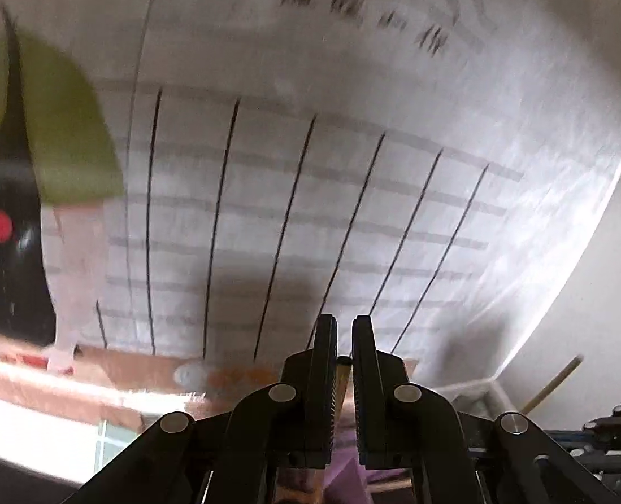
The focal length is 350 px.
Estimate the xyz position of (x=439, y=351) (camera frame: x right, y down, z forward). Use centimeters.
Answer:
(12.5, 9.9, 31.5)

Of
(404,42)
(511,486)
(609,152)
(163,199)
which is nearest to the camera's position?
(511,486)

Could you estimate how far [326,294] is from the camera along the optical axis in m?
0.24

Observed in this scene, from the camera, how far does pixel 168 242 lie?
19.5cm

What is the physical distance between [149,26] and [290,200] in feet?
0.40

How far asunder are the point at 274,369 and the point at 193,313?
0.09m

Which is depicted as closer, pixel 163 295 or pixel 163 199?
pixel 163 199

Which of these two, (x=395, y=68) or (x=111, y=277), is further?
(x=111, y=277)

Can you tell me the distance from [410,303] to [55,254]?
262mm

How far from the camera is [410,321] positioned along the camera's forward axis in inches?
10.95

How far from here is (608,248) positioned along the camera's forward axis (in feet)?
0.82

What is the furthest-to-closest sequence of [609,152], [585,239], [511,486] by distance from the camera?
[585,239] > [609,152] > [511,486]

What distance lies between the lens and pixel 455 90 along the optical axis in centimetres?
17.2

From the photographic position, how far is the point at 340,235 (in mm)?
215

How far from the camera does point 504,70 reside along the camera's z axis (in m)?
0.17

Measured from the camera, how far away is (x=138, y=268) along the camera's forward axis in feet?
0.66

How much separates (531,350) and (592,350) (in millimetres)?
85

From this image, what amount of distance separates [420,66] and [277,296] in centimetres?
16.9

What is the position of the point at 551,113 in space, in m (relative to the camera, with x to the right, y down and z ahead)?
(0.172, -0.098, 0.190)

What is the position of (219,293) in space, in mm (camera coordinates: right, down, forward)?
(-60, 28, 223)

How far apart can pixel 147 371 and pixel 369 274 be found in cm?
19.6

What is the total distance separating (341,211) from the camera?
205mm

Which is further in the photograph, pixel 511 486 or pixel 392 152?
pixel 392 152
